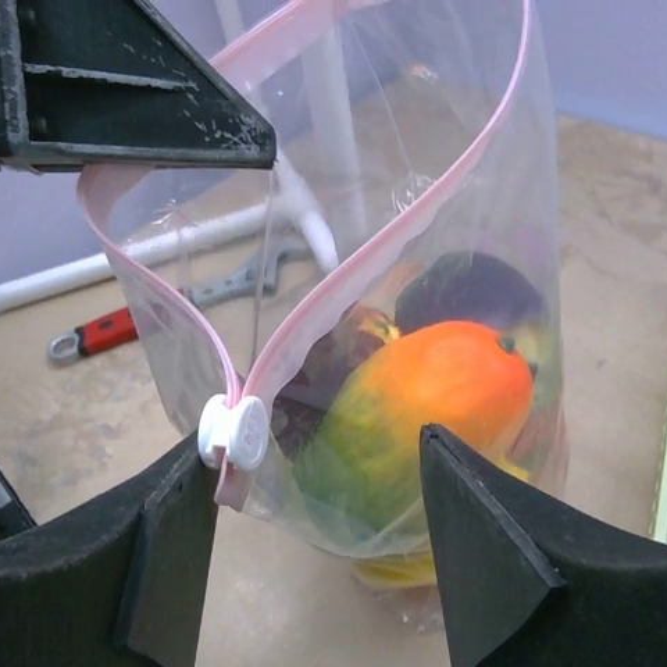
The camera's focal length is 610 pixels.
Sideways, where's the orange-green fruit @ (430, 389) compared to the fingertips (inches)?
1.5 inches to the right
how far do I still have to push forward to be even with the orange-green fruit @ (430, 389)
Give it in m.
0.049 metres
